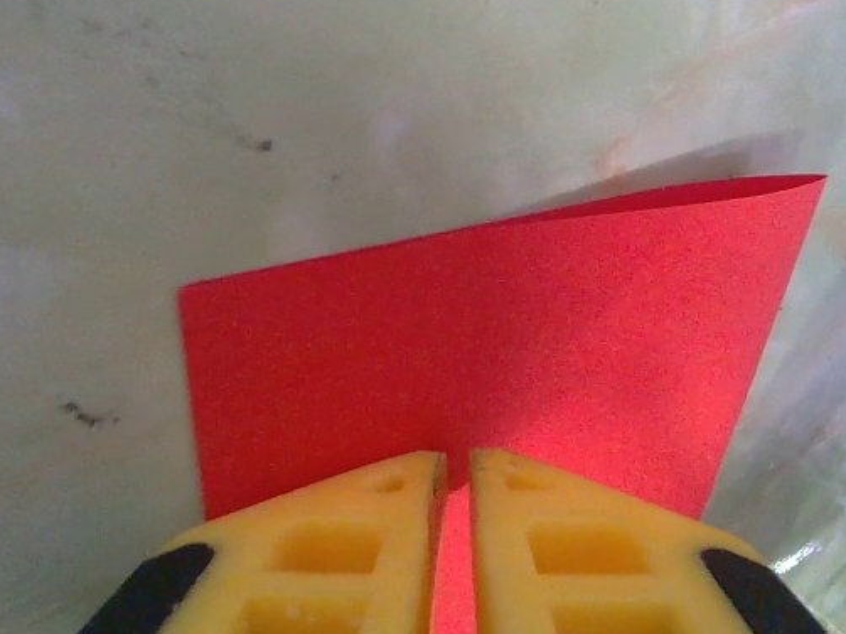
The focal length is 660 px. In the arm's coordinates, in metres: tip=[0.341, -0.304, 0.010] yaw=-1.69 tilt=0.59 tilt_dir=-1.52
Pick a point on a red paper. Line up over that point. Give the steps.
Red paper: pixel (588, 339)
Where the gripper would land: (452, 437)
Error right in the image ≈ 0.020 m
Error up in the image ≈ 0.012 m
Image right, in the arm's axes = (cos(yaw), sin(yaw)) = (cos(-1.69), sin(-1.69)) = (-0.119, -0.993)
Image up, in the arm's axes = (-sin(yaw), cos(yaw)) = (0.993, -0.119)
Move = error right × image right + error up × image up = 0.020 × (-0.119, -0.993) + 0.012 × (0.993, -0.119) = (0.010, -0.021) m
Target = tip + move = (0.341, -0.304) + (0.010, -0.021) = (0.351, -0.325) m
Distance to move = √(0.010² + (-0.021)²) = 0.023 m
Lined up before moving (within 0.02 m)? 0.023 ≥ 0.02, so no
